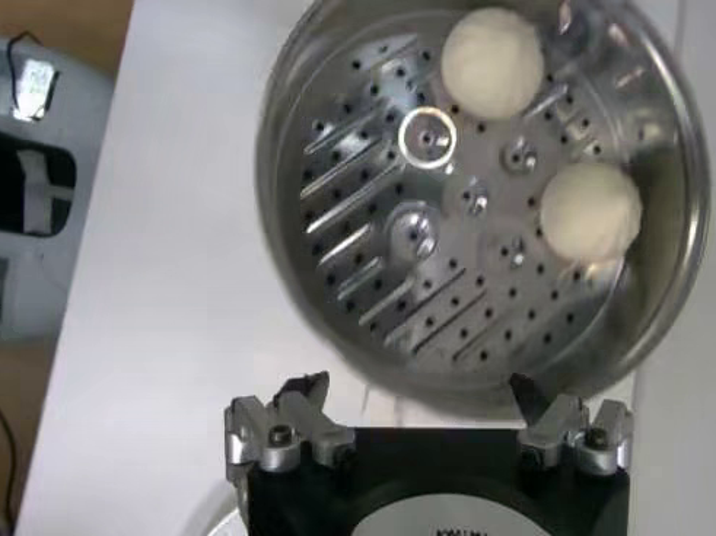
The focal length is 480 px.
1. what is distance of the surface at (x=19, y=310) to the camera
94.5 centimetres.
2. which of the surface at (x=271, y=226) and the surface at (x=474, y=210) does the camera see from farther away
The surface at (x=474, y=210).
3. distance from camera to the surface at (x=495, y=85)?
32.9 centimetres.
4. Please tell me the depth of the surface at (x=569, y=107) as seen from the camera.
37.1 centimetres.
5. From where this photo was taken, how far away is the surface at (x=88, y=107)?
97.0 centimetres.
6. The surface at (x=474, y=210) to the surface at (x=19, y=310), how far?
93.6 centimetres.
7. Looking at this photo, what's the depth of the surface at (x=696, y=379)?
52.3 centimetres.
